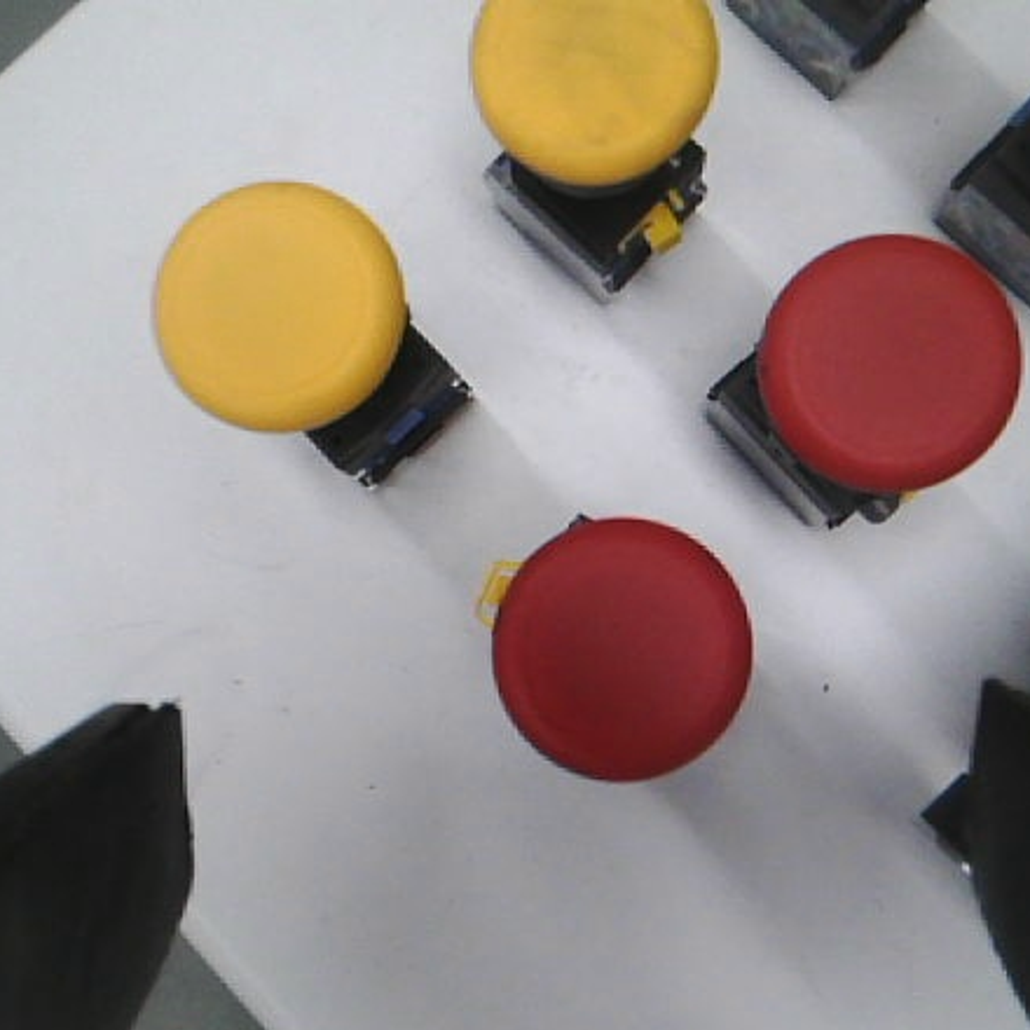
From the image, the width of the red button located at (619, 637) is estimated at 38mm.
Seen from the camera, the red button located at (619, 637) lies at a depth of 170mm.
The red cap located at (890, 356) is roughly 38mm across.
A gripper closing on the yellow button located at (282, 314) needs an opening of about 37mm.
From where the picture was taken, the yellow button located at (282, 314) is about 171mm away.
